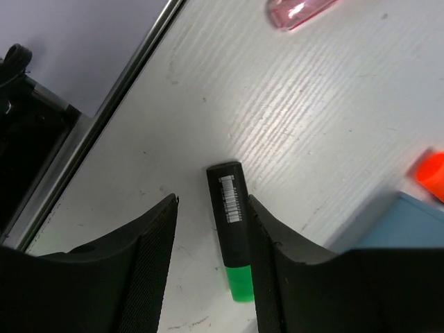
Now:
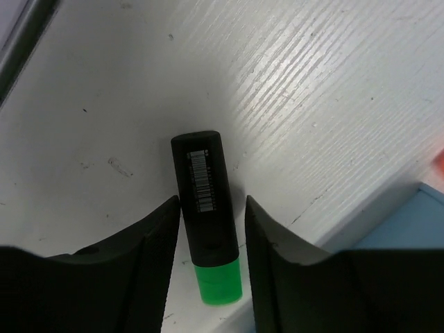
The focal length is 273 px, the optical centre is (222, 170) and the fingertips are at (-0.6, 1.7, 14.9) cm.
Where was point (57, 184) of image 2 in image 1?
[122, 208]
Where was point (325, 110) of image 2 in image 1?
[316, 141]
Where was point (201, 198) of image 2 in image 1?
[230, 212]
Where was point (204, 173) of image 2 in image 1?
[231, 192]
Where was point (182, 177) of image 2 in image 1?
[215, 197]
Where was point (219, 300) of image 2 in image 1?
[248, 296]
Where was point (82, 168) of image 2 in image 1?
[141, 194]
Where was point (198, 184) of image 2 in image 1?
[227, 201]
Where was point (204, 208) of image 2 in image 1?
[232, 219]
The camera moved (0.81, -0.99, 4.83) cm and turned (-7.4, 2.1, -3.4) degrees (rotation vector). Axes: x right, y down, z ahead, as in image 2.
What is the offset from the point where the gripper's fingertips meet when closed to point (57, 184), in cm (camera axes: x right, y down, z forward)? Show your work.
Same point in image 1: (122, 208)
Lens distortion: small
Corrected for the turn = (122, 208) rotated by (7.4, -2.1, 3.4) degrees = (110, 166)
Disparity in x = 110 - 57 = 53 px
Pixels from centre = 110 - 222 = -112 px
Depth = (focal length · move right - pixels from centre · move ahead) / disparity = (273 · 0.81 - (-112) · 4.83) / 53 = (221.13 - (-540.96)) / 53 = 762.09 / 53 = 14.4 cm
Right of the camera = (x - centre x) · depth / focal length = (57 - 222) · 14.4 / 273 = -8.7 cm
Down from the camera = (y - centre y) · depth / focal length = (184 - 170) · 14.4 / 273 = 0.7 cm
Offset = (right, down, depth) - fingertips = (-8.7, 0.7, 14.4) - (-0.6, 1.7, 14.9) = (-8.1, -1.0, -0.5) cm
Between the fingers? no
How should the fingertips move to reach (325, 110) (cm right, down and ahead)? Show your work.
Same point in image 1: (316, 141)
Lens distortion: small, but the parallax is too slight for a reliable depth
Depth ≈ 13.6 cm
Right of the camera = (x - centre x) · depth / focal length = (325 - 222) · 13.6 / 273 = 5.1 cm
Down from the camera = (y - centre y) · depth / focal length = (110 - 170) · 13.6 / 273 = -3.0 cm
Offset = (right, down, depth) - fingertips = (5.1, -3.0, 13.6) - (-0.6, 1.7, 14.9) = (5.7, -4.7, -1.3) cm
Between the fingers? no
